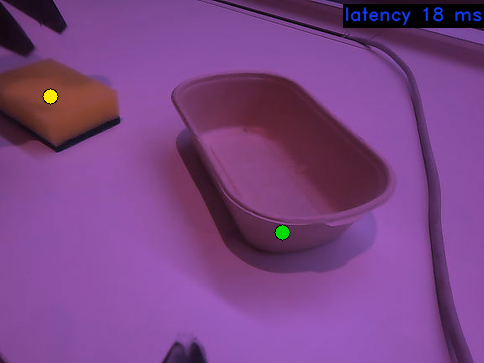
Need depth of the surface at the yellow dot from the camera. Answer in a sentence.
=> I'd estimate 33 centimetres.
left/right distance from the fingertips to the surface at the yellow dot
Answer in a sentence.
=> It's 14 centimetres to the left.
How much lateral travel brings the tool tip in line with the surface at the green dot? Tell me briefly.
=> 4 centimetres to the right, more or less.
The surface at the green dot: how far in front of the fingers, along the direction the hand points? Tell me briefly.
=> About 12 centimetres.
